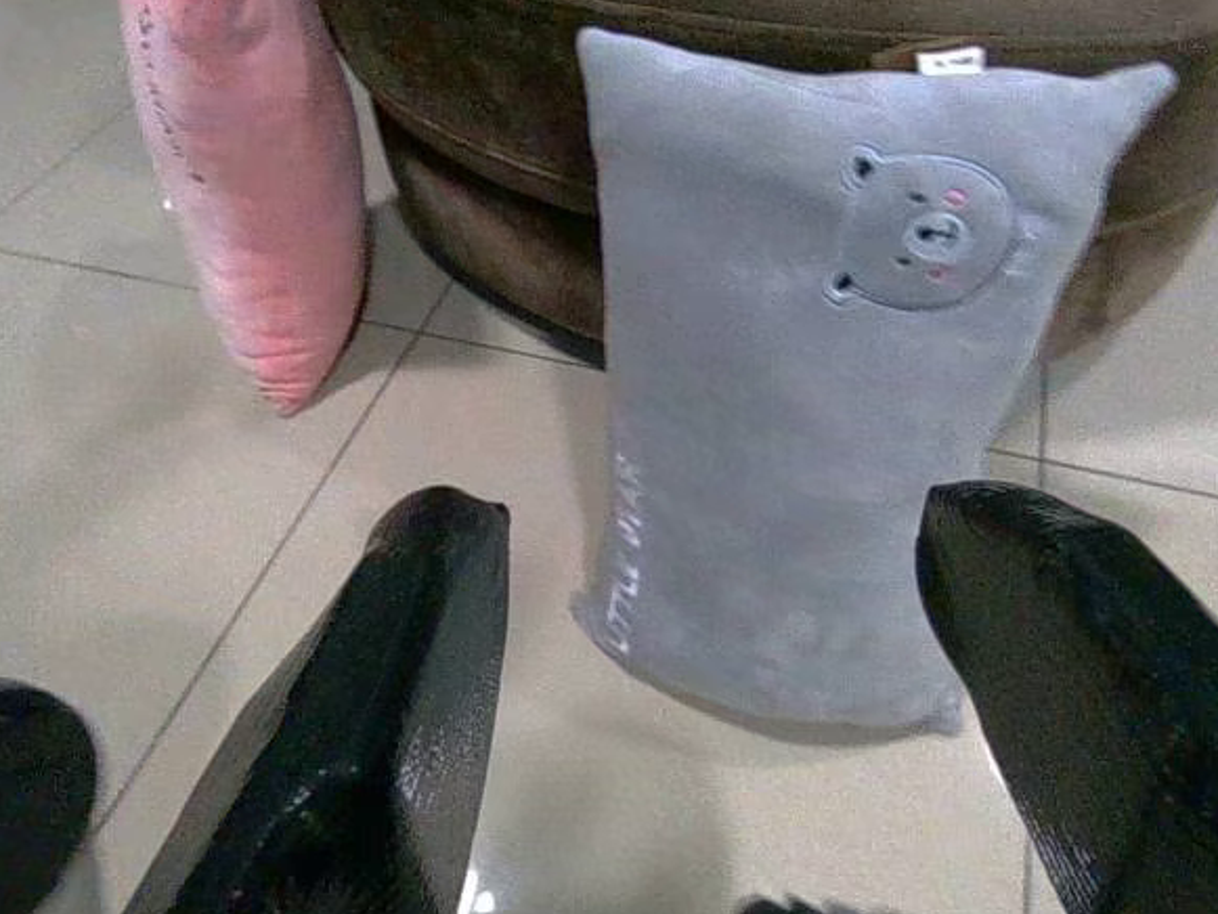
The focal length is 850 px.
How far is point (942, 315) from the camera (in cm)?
40.4
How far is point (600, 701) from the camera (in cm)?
59.4
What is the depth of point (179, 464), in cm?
74.1
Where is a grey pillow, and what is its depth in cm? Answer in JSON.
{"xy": [843, 252], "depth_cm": 39.9}
